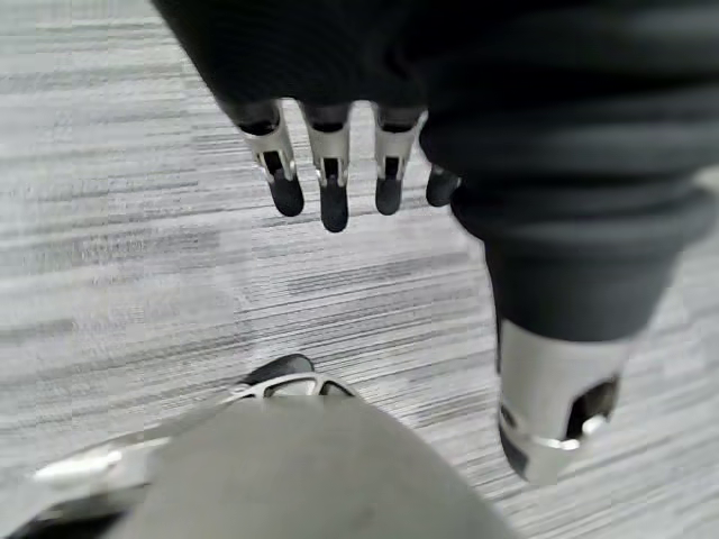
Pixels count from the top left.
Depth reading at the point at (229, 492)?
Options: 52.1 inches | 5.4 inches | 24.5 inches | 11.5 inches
5.4 inches
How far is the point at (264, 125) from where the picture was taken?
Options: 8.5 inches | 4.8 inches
4.8 inches
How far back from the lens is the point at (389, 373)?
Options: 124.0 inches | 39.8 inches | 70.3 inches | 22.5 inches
22.5 inches
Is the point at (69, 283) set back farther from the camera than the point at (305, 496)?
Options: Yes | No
Yes
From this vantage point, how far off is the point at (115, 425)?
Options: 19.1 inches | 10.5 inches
19.1 inches
